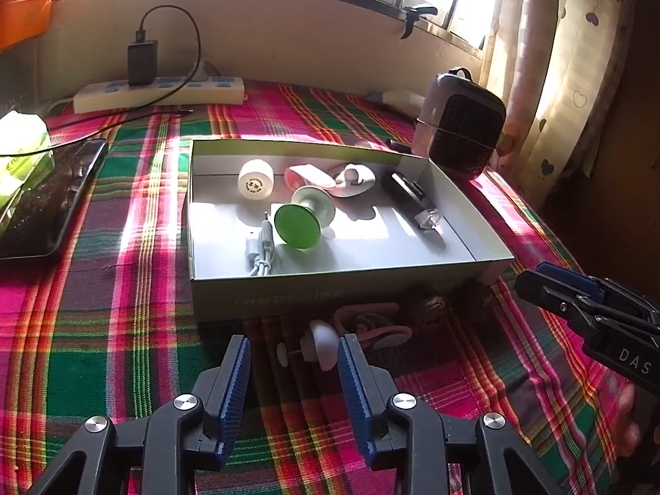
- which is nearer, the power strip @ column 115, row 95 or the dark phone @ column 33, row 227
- The dark phone, I think.
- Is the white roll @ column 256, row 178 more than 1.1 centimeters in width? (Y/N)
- Y
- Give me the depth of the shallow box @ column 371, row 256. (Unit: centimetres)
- Close to 22.1 centimeters.
